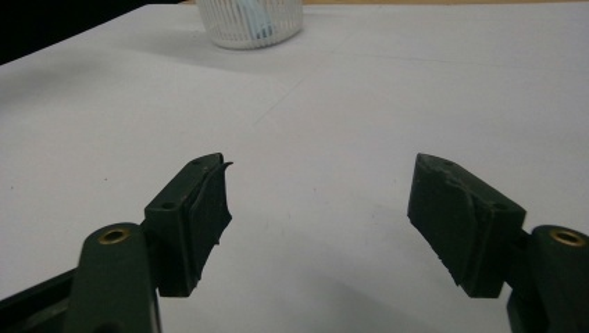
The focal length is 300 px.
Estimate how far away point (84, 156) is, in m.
0.24
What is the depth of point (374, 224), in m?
0.16
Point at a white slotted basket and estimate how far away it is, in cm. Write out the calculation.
Position in the image: (246, 24)
Endpoints: (204, 24), (302, 24)
Apparent size = 302 - 204 = 98 px
Physical size ≈ 11.5 cm
Distance = focal length * physical size / apparent size = 300 * 11.5 / 98 = 35.2 cm
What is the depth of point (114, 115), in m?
0.28
